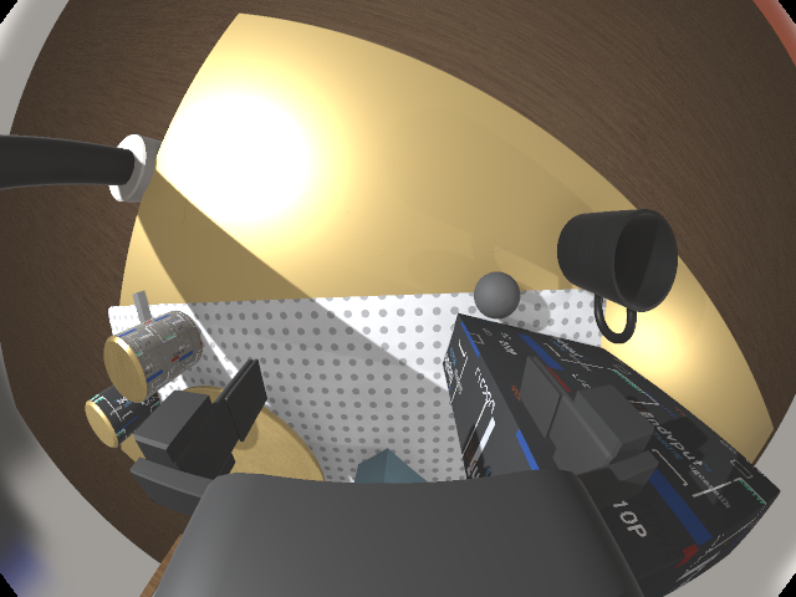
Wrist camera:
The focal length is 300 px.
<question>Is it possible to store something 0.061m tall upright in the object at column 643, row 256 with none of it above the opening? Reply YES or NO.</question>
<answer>YES</answer>
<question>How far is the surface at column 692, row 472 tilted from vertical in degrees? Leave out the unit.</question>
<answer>0</answer>
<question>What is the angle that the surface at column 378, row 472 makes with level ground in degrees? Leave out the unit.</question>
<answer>90</answer>
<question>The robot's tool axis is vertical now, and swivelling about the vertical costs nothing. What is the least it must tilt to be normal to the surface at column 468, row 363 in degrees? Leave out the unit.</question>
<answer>90</answer>
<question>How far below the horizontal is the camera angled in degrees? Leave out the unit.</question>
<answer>77</answer>
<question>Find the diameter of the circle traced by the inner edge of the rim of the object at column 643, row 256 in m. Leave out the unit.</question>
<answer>0.075</answer>
